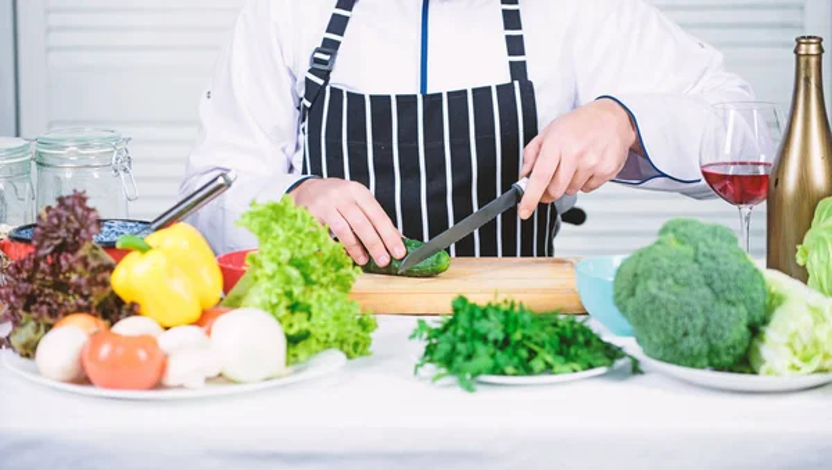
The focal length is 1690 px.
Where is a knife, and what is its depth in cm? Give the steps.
Location: (466, 226)
Opposite edges: (398, 271), (527, 183)
Span in pixels = sqrt((527 - 398)^2 + (271 - 183)^2) = 156 px
Physical span: about 17.7 cm
Depth = focal length * physical span / span in pixels = 1690 * 17.7 / 156 = 191.8 cm
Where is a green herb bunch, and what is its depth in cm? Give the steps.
Location: (510, 344)
Opposite edges: (411, 336), (635, 361)
Span in pixels = sqrt((635 - 411)^2 + (361 - 336)^2) = 225 px
Physical span: about 20.4 cm
Depth = focal length * physical span / span in pixels = 1690 * 20.4 / 225 = 153.2 cm
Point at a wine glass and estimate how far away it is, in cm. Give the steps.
Location: (741, 154)
Opposite edges: (743, 101), (745, 250)
Span in pixels = sqrt((745 - 743)^2 + (250 - 101)^2) = 149 px
Physical span: about 15.7 cm
Depth = focal length * physical span / span in pixels = 1690 * 15.7 / 149 = 178.1 cm
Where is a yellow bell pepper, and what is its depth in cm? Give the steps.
Location: (168, 275)
Opposite edges: (119, 262), (221, 289)
Span in pixels = sqrt((221 - 119)^2 + (289 - 262)^2) = 106 px
Physical span: about 9.7 cm
Depth = focal length * physical span / span in pixels = 1690 * 9.7 / 106 = 154.7 cm
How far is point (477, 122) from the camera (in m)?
2.30
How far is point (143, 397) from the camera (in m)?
1.48
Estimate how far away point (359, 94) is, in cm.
233.4
